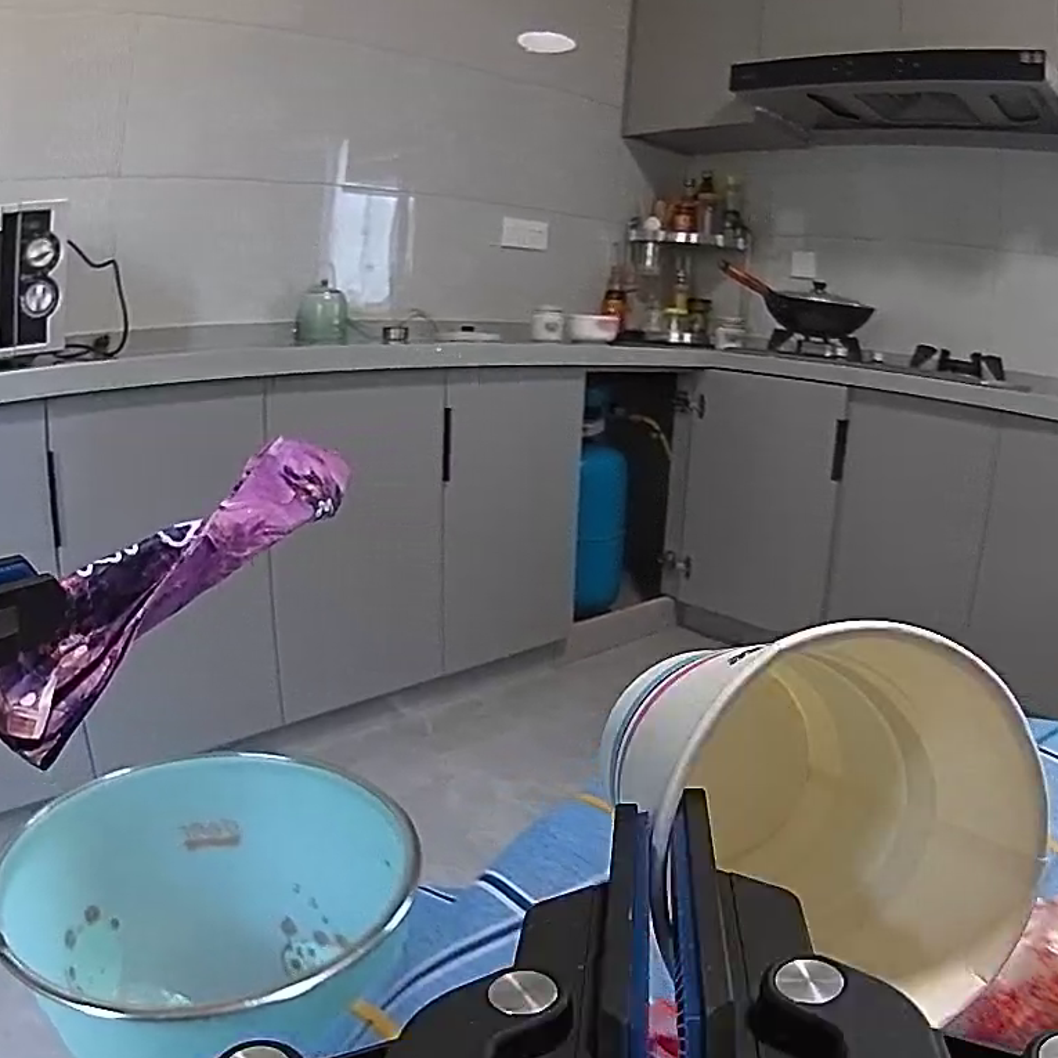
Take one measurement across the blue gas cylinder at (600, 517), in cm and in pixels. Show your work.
Real size ~ 45.9 cm
Edge pixels: (596, 614), (604, 441)
Apparent size = sqrt((604 - 596)**2 + (614 - 441)**2) = 173 px
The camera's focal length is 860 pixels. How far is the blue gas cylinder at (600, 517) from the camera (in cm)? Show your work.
Distance from the camera = focal length * real size / apparent size = 860 * 45.9 / 173 = 228.2 cm
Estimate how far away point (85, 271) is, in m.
1.431
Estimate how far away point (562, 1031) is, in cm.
7.5
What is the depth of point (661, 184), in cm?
269.2
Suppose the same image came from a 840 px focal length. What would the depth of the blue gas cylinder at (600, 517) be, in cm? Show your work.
Distance from the camera = focal length * real size / apparent size = 840 * 45.9 / 173 = 222.9 cm
